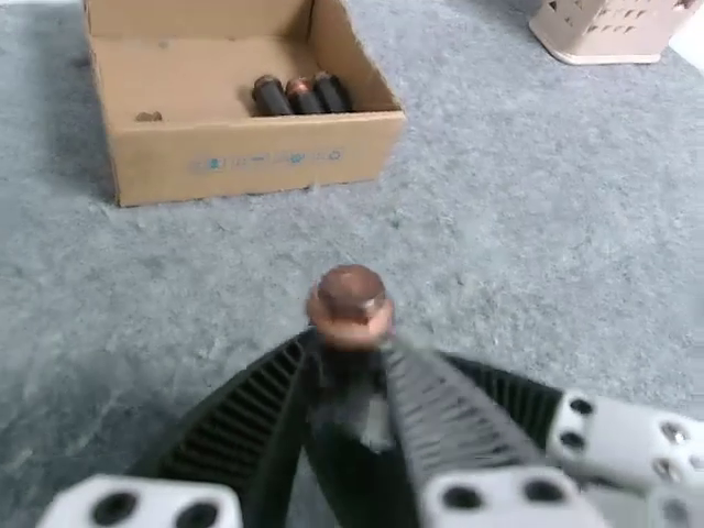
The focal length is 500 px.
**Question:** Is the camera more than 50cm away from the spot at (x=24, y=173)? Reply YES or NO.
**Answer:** NO

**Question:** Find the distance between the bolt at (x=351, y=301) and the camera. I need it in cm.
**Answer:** Close to 11.9cm.

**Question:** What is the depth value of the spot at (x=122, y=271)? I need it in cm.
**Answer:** 23.9cm.

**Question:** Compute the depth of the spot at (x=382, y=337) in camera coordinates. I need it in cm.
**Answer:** 11.9cm from the camera.

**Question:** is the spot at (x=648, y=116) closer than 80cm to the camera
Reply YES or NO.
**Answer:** YES

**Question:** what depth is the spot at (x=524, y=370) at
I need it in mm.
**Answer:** I'd estimate 258mm.

